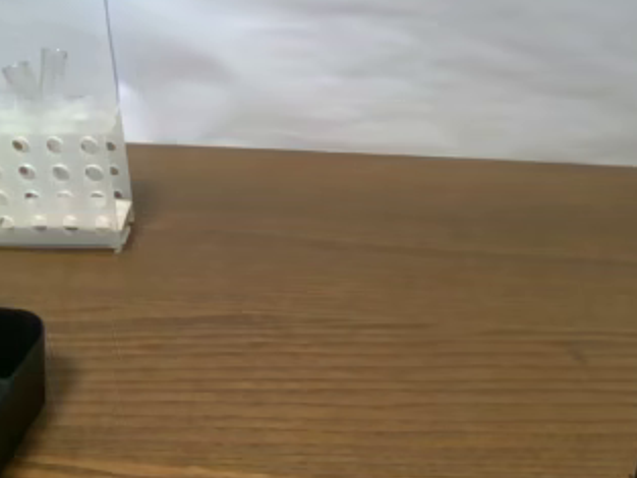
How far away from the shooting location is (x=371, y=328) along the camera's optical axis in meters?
0.403

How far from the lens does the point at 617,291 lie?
44.6 cm

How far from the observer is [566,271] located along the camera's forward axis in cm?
46.7

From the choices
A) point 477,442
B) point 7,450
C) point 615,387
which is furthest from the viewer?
point 615,387

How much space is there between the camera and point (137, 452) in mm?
310

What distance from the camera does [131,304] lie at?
41.5cm

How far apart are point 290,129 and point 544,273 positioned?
276 millimetres

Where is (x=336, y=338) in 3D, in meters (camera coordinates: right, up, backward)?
(0.011, -0.059, -0.391)

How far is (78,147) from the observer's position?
0.440 meters

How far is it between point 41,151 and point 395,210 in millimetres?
265

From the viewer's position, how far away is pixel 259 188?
562mm

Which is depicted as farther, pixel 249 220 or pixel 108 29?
pixel 108 29

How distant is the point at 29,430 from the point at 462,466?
21.1 cm

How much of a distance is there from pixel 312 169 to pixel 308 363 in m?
0.260

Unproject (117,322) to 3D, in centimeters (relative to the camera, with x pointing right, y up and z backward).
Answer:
(-12.2, -5.1, -39.8)

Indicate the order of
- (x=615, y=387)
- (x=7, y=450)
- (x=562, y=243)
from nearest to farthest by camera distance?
(x=7, y=450) → (x=615, y=387) → (x=562, y=243)

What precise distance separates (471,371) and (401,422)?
59 millimetres

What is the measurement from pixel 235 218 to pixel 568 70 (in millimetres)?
316

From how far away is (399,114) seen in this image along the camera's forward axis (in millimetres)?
617

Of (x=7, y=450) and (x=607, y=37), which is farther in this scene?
(x=607, y=37)

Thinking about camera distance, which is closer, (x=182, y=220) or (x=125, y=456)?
(x=125, y=456)

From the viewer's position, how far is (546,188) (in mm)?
580

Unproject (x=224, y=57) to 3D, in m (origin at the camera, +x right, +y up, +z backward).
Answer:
(-0.083, 0.160, -0.598)
